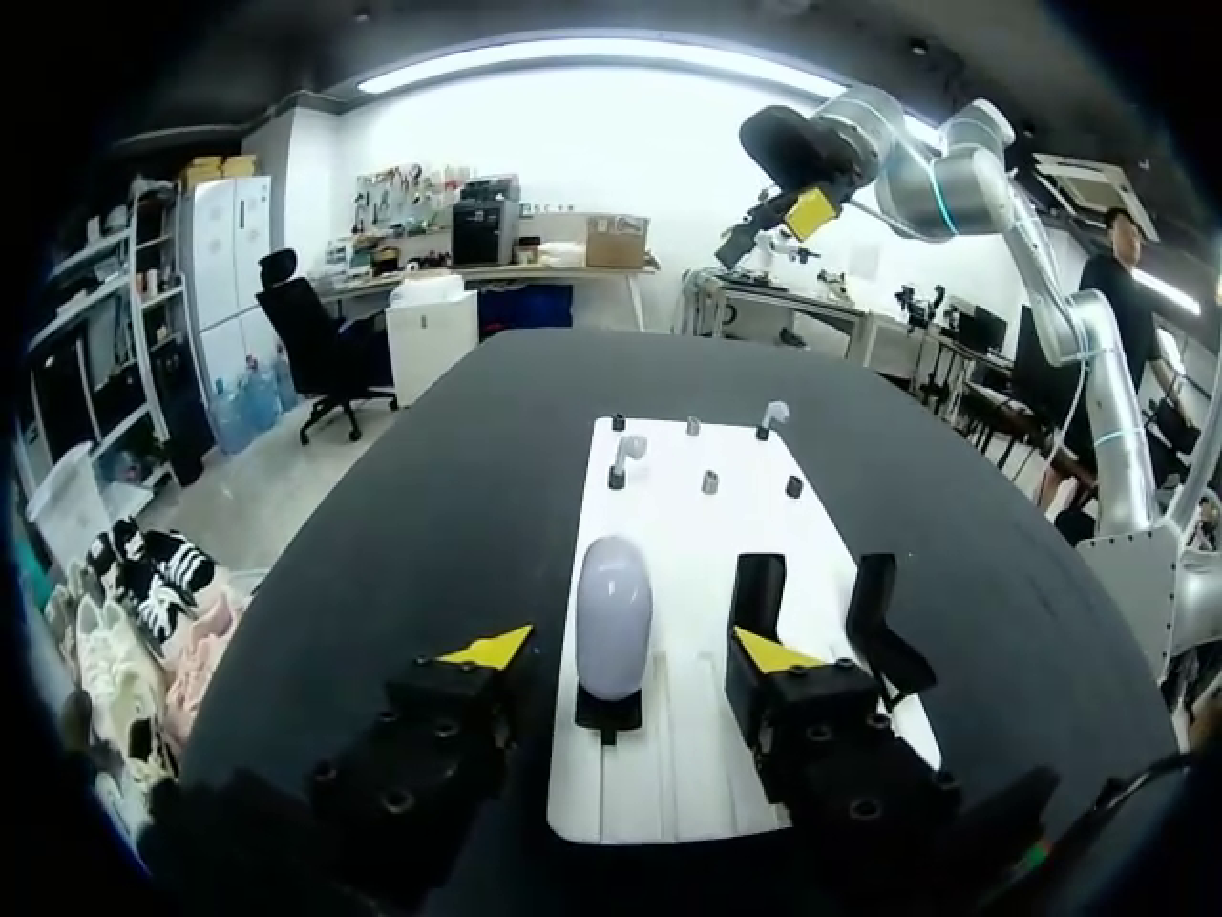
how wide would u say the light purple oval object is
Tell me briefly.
Around 2.3 cm, I'd say.

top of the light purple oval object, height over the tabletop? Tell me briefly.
Its top is 6.6 cm up.

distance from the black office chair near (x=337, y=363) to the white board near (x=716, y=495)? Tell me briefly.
Around 225.5 cm, point to point.

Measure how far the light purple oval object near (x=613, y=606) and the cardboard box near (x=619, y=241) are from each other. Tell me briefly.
Around 243.8 cm, point to point.

